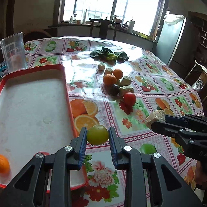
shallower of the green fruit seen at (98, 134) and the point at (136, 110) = green fruit seen at (98, 134)
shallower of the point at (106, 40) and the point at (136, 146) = point at (136, 146)
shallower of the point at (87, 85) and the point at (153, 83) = point at (87, 85)
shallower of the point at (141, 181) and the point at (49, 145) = point at (141, 181)
